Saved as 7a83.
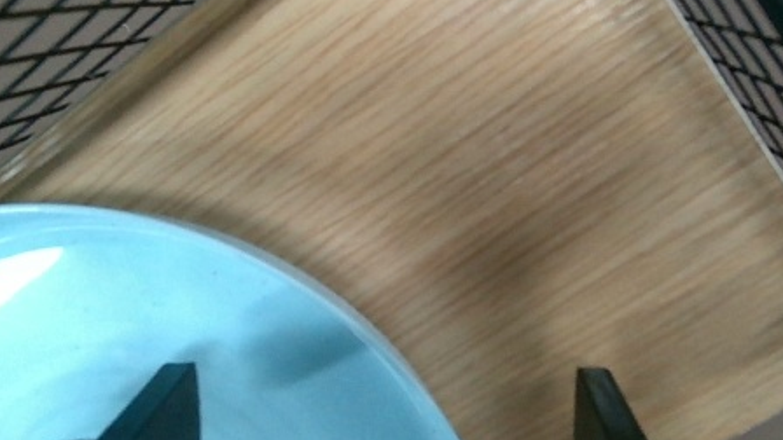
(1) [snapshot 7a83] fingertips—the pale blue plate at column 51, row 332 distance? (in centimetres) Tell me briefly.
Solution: Around 8.1 cm, I'd say.
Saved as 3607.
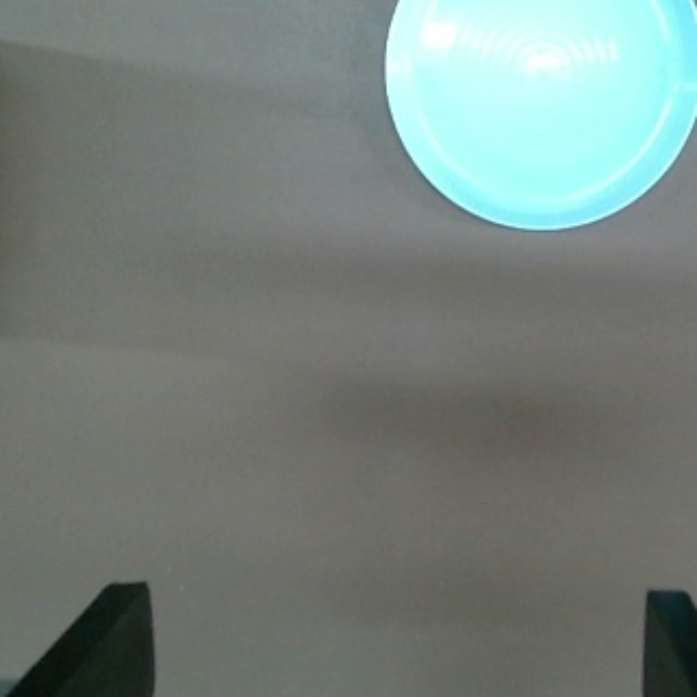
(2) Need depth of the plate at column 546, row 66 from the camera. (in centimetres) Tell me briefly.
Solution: Approximately 49.8 cm.
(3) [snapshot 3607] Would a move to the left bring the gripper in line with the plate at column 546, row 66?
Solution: No.
